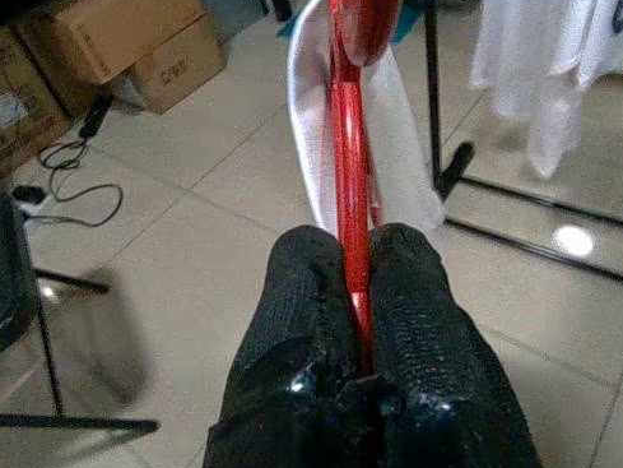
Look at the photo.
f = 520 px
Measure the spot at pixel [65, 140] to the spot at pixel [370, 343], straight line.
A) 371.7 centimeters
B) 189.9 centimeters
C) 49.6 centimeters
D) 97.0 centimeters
B

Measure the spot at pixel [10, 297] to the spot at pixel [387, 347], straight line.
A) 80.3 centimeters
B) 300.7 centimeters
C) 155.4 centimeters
A

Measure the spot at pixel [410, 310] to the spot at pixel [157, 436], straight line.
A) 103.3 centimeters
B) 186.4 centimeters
A

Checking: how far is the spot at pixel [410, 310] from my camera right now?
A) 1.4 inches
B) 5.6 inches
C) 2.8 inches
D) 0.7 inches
C

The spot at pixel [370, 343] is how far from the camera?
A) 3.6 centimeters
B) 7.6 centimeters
B

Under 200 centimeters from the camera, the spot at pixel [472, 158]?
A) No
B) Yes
B

